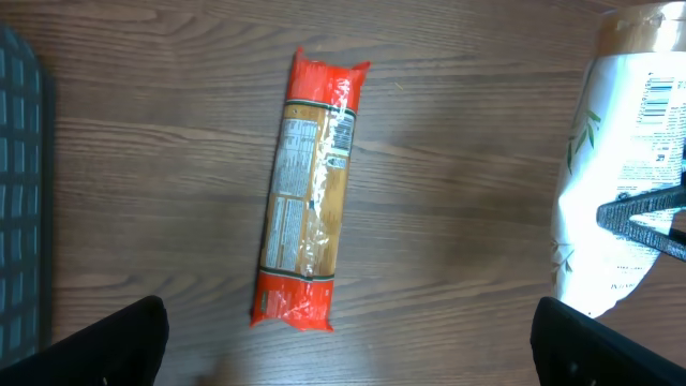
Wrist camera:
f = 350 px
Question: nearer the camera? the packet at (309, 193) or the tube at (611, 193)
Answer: Should be the tube.

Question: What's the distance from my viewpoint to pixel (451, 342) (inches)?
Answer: I'd say 17.1 in.

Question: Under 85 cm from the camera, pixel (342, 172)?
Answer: yep

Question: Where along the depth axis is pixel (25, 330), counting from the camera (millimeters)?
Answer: Its depth is about 301 mm.

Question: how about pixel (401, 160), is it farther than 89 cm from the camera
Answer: nope

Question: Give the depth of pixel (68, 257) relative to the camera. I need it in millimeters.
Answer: Close to 357 mm.

